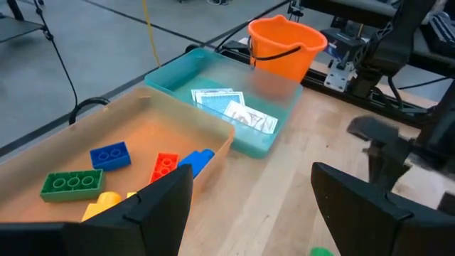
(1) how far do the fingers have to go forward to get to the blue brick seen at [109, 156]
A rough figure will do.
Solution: Approx. 0.20m
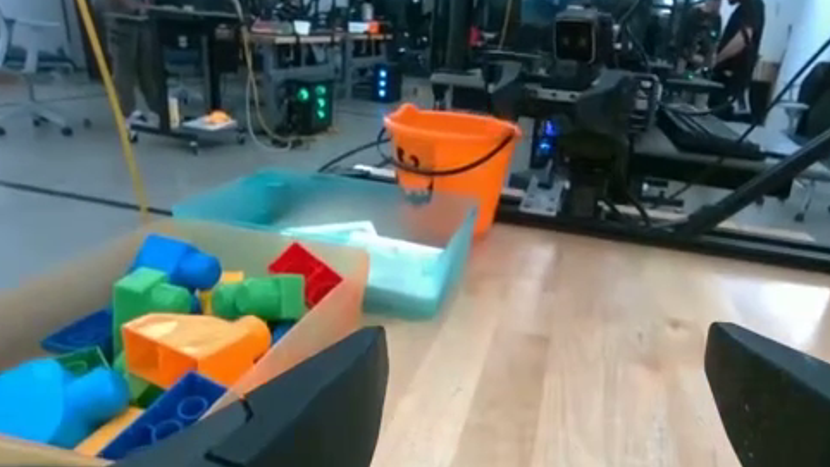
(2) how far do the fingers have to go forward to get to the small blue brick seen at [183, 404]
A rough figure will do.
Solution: Approx. 0.13m
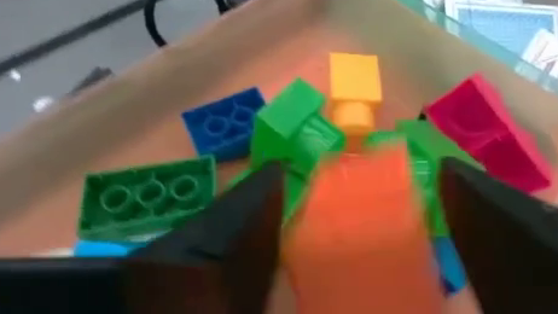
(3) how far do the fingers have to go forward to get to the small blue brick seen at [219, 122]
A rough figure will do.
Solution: Approx. 0.10m
